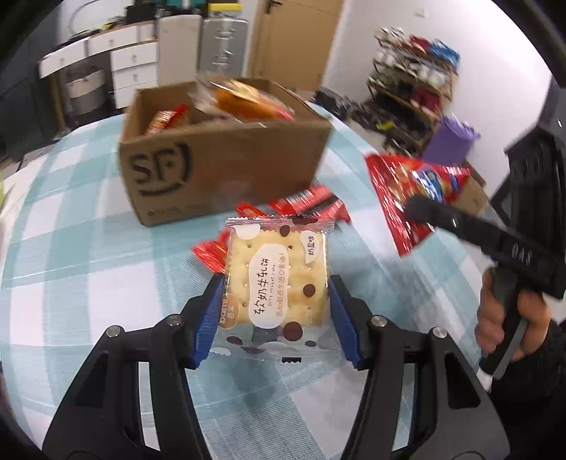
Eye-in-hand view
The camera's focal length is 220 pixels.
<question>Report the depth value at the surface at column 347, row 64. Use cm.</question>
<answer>182.9</answer>
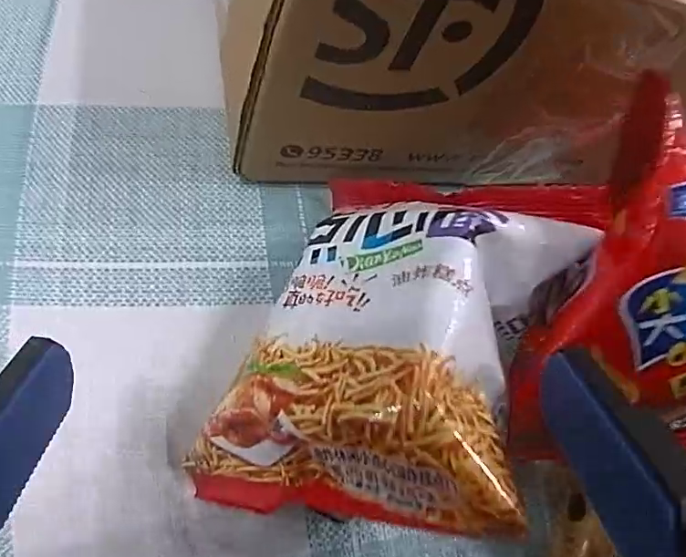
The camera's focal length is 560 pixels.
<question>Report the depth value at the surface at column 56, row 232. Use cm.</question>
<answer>15.8</answer>
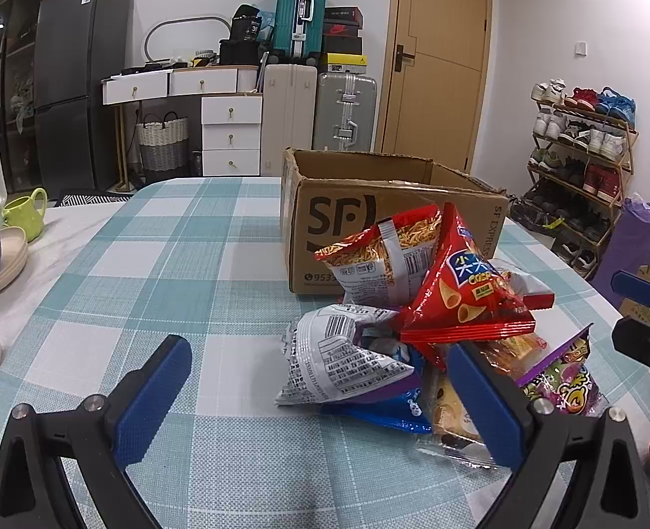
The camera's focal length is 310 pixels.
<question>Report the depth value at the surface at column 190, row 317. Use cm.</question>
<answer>24.5</answer>
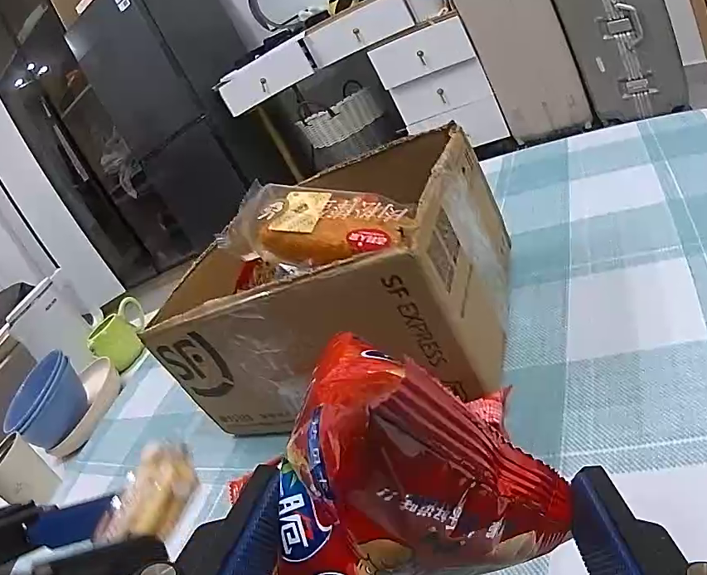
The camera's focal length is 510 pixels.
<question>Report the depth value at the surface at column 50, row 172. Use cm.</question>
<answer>240.8</answer>
